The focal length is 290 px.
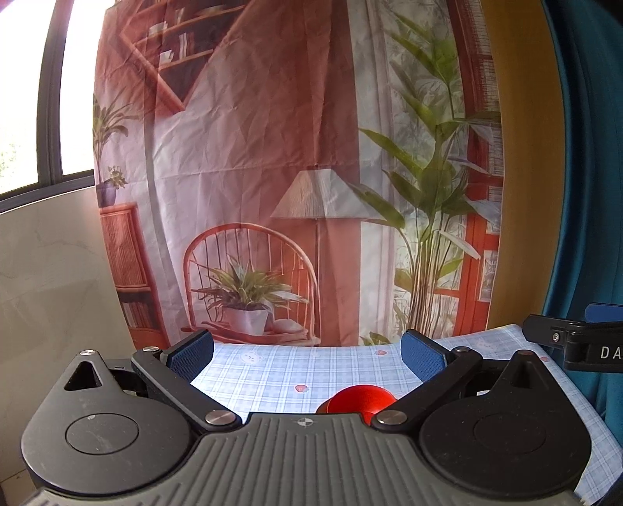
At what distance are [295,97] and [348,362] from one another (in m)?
0.670

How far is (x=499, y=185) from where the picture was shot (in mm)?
630

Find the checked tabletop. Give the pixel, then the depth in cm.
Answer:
[273,373], 65.3 cm

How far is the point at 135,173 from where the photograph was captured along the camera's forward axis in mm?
761

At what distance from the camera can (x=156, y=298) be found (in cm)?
90.5

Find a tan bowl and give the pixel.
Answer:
[323, 409]

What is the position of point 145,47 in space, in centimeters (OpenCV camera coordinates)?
(-50.7, -67.8, 62.2)

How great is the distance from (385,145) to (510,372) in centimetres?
67.7

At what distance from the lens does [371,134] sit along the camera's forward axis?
25.52 inches

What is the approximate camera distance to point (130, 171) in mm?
760

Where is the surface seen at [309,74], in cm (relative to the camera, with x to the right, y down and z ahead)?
(0.8, -46.9, 61.8)

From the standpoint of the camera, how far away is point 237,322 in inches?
34.32

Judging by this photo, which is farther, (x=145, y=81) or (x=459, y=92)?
(x=145, y=81)

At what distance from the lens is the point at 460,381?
2.92 inches

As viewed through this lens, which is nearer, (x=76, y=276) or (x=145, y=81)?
(x=145, y=81)

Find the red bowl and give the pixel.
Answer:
(360, 397)

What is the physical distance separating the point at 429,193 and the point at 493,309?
40.6 centimetres

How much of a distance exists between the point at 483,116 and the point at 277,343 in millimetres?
883

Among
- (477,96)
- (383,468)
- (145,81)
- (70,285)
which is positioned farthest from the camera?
(70,285)

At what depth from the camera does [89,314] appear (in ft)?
3.057
